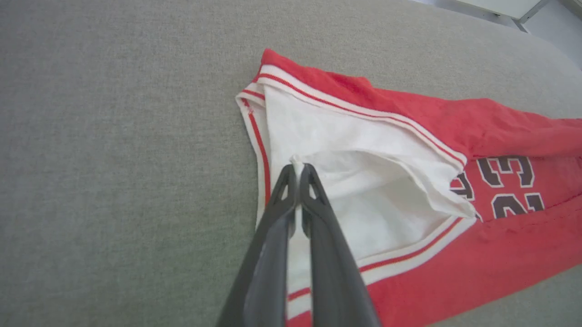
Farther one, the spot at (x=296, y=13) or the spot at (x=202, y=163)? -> the spot at (x=296, y=13)
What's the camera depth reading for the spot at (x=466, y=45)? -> 30.3 cm
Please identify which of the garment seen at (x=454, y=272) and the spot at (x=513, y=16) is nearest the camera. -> the garment seen at (x=454, y=272)
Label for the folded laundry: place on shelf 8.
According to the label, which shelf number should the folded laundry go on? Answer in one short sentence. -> The folded laundry should go on shelf 8.
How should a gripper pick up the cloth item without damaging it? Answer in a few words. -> Pinch a fold gently, lift slowly
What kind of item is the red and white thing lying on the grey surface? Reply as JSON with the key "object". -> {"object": "garment"}
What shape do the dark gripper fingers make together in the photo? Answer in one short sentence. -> They make an upside-down V shape, narrowing to the tips.
